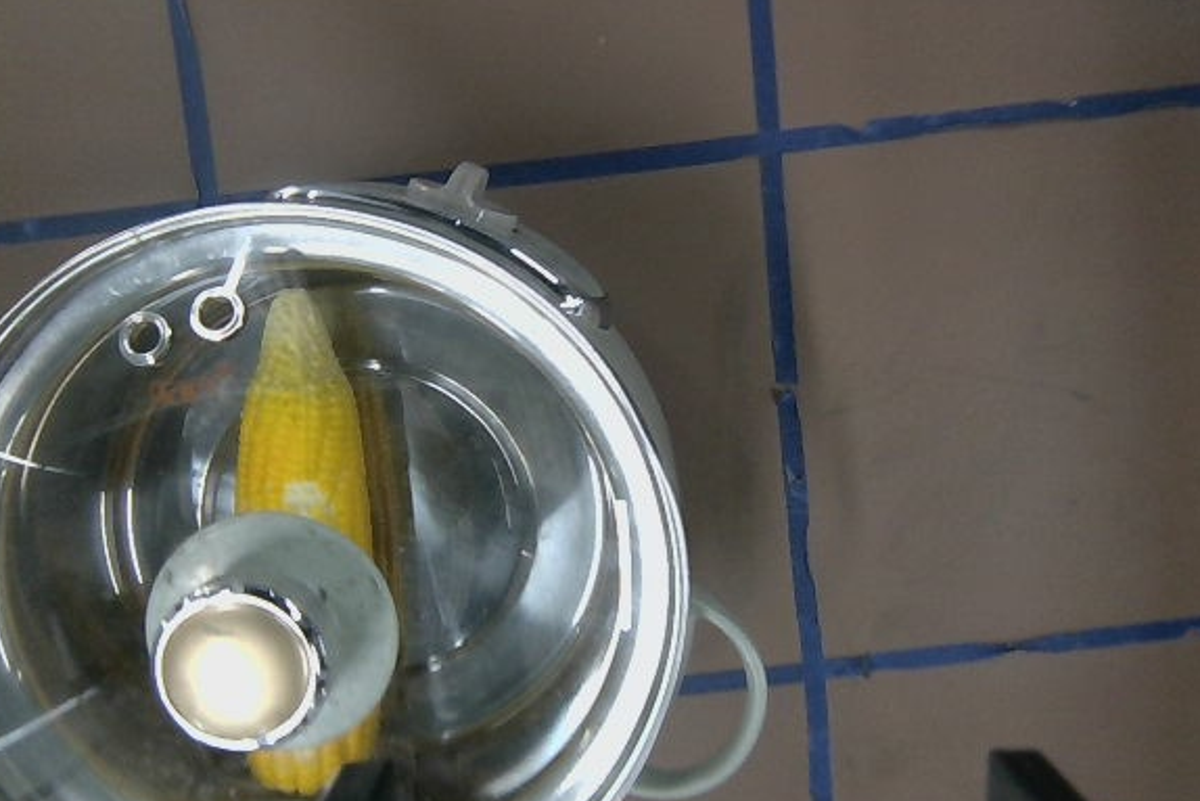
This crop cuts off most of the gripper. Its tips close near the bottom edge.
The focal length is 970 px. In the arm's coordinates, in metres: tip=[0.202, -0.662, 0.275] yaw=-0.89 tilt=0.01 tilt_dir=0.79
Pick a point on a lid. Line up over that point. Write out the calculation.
Lid: at (136, 413)
Going straight down, the gripper lands at: (653, 569)
Offset right in the image ≈ -0.190 m
Offset up in the image ≈ 0.048 m
Image right, in the arm's axes = (cos(yaw), sin(yaw)) = (cos(-0.89), sin(-0.89)) = (0.629, -0.777)
Image up, in the arm's axes = (-sin(yaw), cos(yaw)) = (0.777, 0.629)
Move = offset right * image right + offset up * image up = -0.190 * (0.629, -0.777) + 0.048 * (0.777, 0.629) = (-0.082, 0.178) m
Target = tip + move = (0.202, -0.662) + (-0.082, 0.178) = (0.120, -0.484) m
Length of the move = sqrt((-0.082)^2 + 0.178^2) = 0.196 m
Lined up already (within 0.02 m)? 0.196 >= 0.02, so no
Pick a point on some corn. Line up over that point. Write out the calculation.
Corn: at (300, 446)
Going straight down, the gripper lands at: (653, 569)
Offset right in the image ≈ -0.123 m
Offset up in the image ≈ 0.037 m
Image right, in the arm's axes = (cos(yaw), sin(yaw)) = (cos(-0.89), sin(-0.89)) = (0.629, -0.777)
Image up, in the arm's axes = (-sin(yaw), cos(yaw)) = (0.777, 0.629)
Move = offset right * image right + offset up * image up = -0.123 * (0.629, -0.777) + 0.037 * (0.777, 0.629) = (-0.049, 0.119) m
Target = tip + move = (0.202, -0.662) + (-0.049, 0.119) = (0.153, -0.543) m
Length of the move = sqrt((-0.049)^2 + 0.119^2) = 0.129 m
Lined up already (within 0.02 m)? 0.129 >= 0.02, so no
